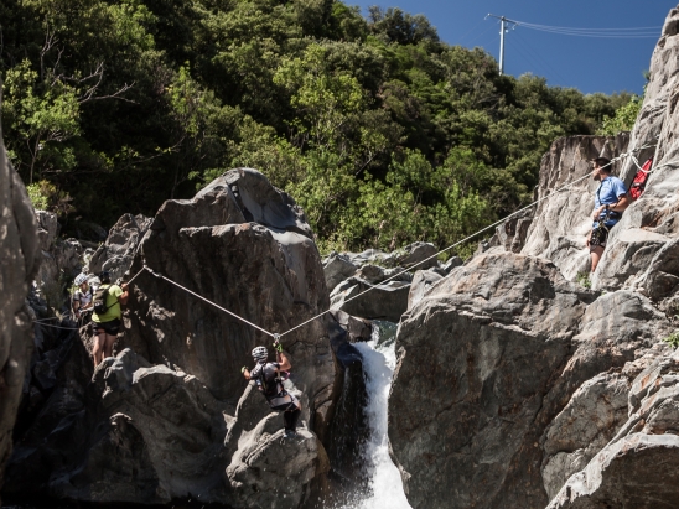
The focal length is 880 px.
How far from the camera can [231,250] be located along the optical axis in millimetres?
20243

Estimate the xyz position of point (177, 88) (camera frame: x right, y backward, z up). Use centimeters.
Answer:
(-767, -4247, 789)

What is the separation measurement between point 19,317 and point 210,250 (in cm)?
1036

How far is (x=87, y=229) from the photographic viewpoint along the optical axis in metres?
36.9

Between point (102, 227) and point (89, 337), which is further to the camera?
point (102, 227)

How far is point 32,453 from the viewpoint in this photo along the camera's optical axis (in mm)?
19005

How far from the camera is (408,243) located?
47.8 m

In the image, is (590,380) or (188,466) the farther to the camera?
(188,466)

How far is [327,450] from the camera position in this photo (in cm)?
2055

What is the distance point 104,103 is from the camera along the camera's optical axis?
40227 millimetres

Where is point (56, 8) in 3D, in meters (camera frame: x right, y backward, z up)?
(-11.77, -37.52, 10.27)

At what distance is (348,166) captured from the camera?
4846cm

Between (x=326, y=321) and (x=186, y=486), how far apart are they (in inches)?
231

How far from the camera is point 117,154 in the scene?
39.3 metres

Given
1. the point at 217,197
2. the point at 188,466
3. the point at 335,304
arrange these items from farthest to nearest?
the point at 335,304, the point at 217,197, the point at 188,466

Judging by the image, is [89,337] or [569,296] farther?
[89,337]

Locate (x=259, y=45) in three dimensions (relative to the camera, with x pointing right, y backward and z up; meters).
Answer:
(-4.80, -53.61, 12.63)

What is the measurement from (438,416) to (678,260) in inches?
169

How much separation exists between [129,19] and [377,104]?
20.7 meters

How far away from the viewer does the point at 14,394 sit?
10.1m

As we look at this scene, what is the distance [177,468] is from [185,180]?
25835 millimetres

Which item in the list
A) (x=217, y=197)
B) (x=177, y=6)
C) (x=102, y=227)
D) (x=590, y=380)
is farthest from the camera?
(x=177, y=6)

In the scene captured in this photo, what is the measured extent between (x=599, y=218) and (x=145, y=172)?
28.9m
